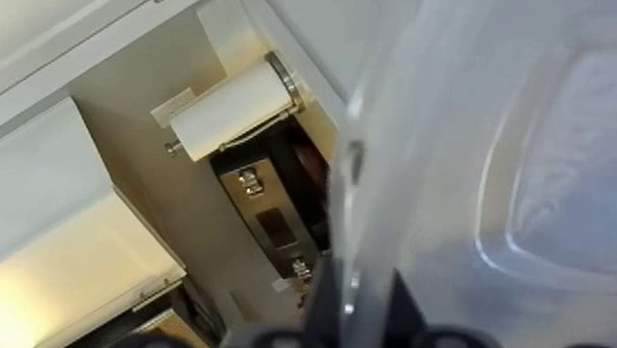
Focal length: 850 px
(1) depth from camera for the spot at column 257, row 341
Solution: 127 mm
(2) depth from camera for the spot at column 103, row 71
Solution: 1739 mm
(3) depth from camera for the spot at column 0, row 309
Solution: 1674 mm
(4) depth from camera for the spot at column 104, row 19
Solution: 1657 mm
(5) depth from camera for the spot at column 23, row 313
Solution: 1716 mm
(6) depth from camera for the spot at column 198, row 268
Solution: 2115 mm
